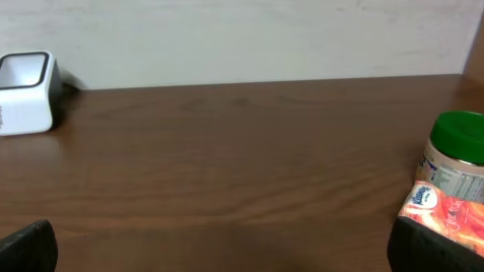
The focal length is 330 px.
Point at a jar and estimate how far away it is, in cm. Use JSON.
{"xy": [472, 140], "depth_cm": 30.3}
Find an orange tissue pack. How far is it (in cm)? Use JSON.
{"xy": [461, 218], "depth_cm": 29.4}
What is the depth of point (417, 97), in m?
0.558
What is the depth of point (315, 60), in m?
0.621
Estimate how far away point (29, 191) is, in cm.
36.9
